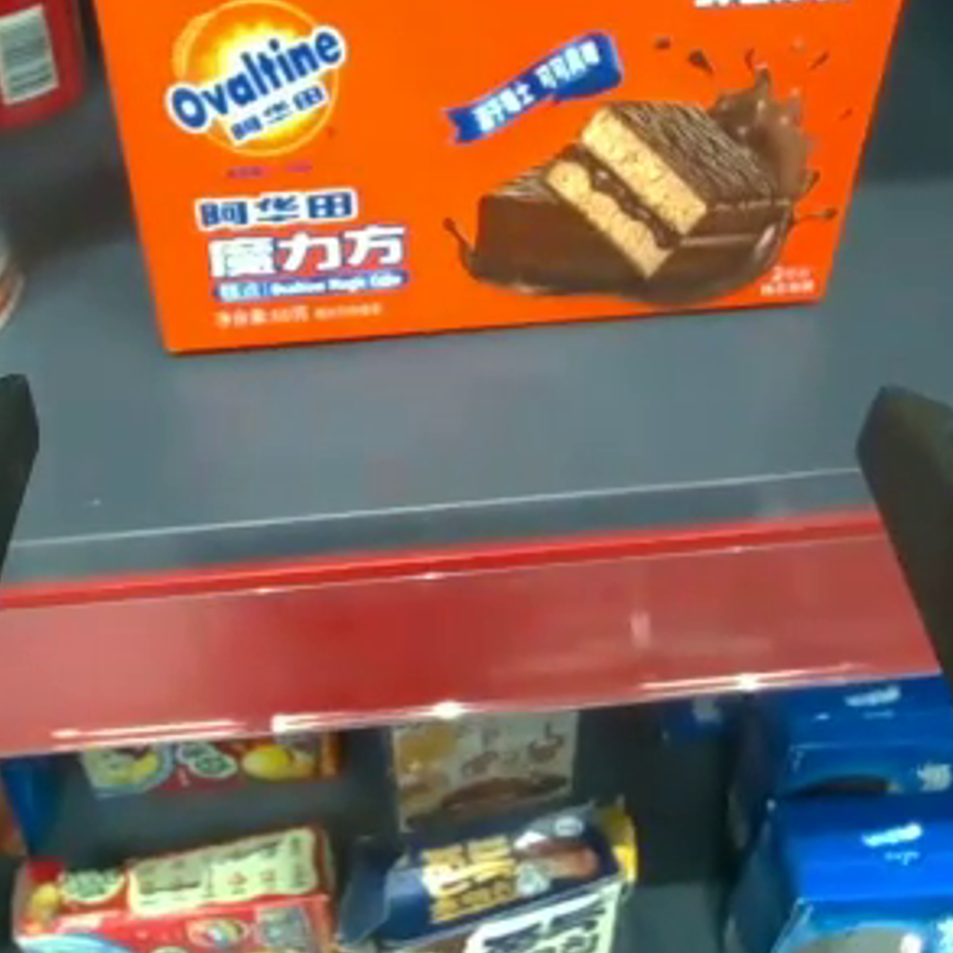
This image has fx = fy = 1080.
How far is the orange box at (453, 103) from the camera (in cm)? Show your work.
Physical span ~ 17.1 cm
Opposite edges: (120, 130), (882, 69)
Apparent span = sqrt((882 - 120)**2 + (130 - 69)**2) = 764 px
Distance from the camera = focal length * physical span / apparent span = 1080 * 17.1 / 764 = 24.2 cm
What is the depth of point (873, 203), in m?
0.321
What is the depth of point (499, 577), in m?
0.235
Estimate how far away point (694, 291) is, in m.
0.278
